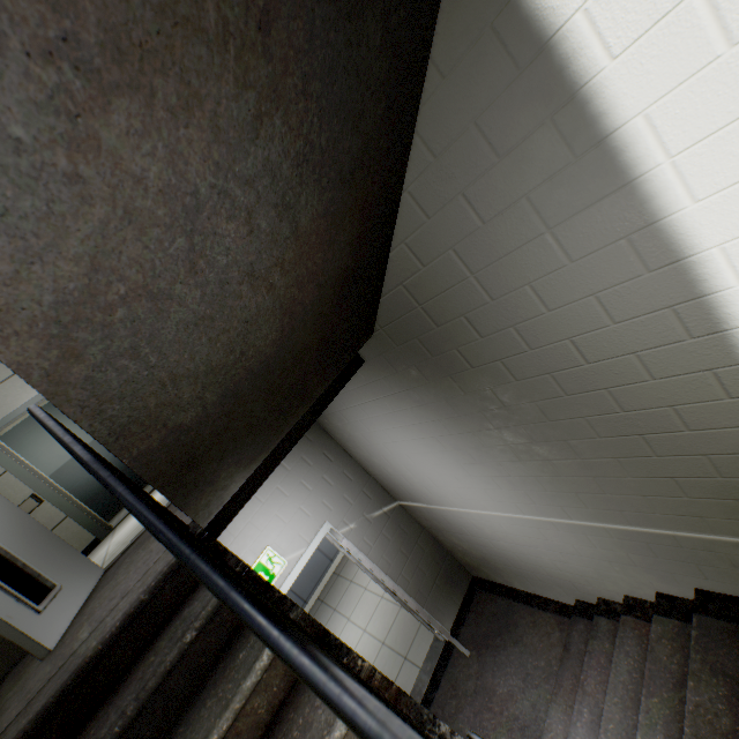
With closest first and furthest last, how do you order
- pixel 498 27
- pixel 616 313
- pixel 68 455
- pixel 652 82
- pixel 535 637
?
pixel 652 82 → pixel 498 27 → pixel 616 313 → pixel 535 637 → pixel 68 455

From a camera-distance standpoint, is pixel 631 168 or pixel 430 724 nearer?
pixel 430 724

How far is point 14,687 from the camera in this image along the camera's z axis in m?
2.02

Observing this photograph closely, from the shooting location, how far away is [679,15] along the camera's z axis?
94 centimetres

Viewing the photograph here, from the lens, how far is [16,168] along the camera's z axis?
508 mm

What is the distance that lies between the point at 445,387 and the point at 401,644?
4.18 meters

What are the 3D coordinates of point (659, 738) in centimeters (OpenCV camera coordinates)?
(173, 220, 220)

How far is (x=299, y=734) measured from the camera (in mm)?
1157

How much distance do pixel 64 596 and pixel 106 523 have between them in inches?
151

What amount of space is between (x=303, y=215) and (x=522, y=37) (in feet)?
2.82

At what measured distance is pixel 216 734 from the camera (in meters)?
1.17

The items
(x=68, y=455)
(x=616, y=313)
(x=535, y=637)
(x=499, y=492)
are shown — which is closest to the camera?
(x=616, y=313)

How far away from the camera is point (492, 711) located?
11.6 ft

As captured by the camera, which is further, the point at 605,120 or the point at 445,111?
the point at 445,111

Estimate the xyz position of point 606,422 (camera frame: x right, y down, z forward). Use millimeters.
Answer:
(1246, 276, 1940)

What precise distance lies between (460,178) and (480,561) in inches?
168

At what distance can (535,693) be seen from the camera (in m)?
3.41

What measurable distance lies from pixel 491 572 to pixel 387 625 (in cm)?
189

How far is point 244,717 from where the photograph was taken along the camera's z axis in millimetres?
1241

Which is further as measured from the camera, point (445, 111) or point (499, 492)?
point (499, 492)

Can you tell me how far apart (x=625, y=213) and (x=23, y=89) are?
1.57m

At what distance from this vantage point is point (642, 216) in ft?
4.14

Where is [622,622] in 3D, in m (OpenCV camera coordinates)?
(1.99, 1.99, 2.90)
